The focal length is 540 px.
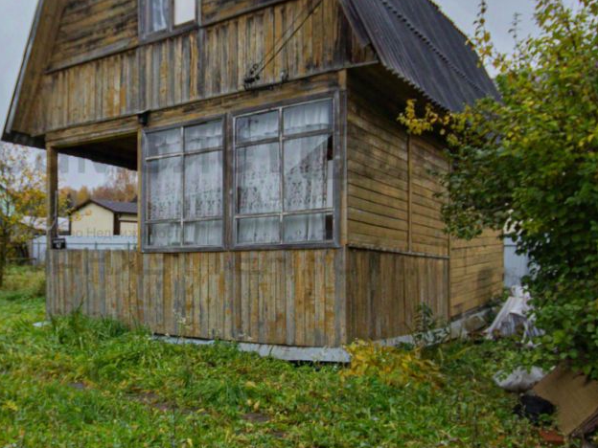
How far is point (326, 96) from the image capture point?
6.36 m

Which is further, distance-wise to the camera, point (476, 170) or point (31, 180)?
point (31, 180)

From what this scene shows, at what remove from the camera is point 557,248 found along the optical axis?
468 centimetres

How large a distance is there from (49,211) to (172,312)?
2879 mm

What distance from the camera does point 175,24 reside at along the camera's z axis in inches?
295

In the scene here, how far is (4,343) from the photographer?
6.95 meters

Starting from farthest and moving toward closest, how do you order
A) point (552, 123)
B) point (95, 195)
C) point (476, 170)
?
point (95, 195), point (476, 170), point (552, 123)

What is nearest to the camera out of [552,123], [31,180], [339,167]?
[552,123]

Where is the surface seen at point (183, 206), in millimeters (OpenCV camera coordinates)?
(-1628, -255, 7385)

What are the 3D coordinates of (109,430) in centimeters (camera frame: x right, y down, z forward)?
(-143, 153, 398)

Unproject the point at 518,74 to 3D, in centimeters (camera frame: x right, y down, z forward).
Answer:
(172, -121, 452)

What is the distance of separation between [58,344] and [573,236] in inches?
242

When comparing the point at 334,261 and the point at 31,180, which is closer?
the point at 334,261

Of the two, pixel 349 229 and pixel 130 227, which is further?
pixel 130 227

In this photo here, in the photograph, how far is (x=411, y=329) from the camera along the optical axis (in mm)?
7835

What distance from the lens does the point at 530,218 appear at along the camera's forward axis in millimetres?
4702

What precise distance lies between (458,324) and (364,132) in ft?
14.9

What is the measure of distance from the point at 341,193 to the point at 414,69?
6.68ft

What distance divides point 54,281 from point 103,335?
187 cm

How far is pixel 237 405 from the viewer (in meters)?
4.89

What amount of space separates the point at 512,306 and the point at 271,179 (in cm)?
479

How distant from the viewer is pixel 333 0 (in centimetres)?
618

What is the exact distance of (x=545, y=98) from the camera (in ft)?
14.5
